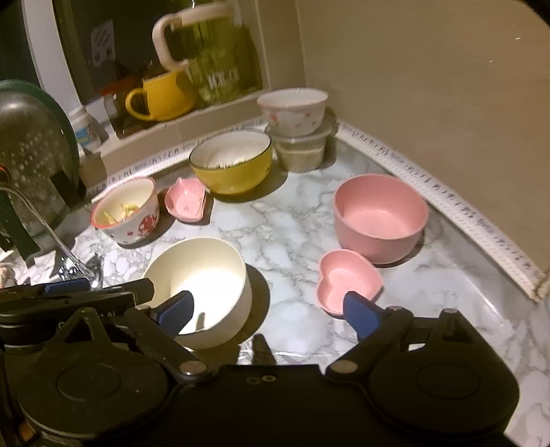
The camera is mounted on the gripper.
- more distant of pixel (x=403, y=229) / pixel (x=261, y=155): pixel (x=261, y=155)
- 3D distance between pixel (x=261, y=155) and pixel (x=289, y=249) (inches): 5.4
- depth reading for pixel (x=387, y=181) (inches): 11.8
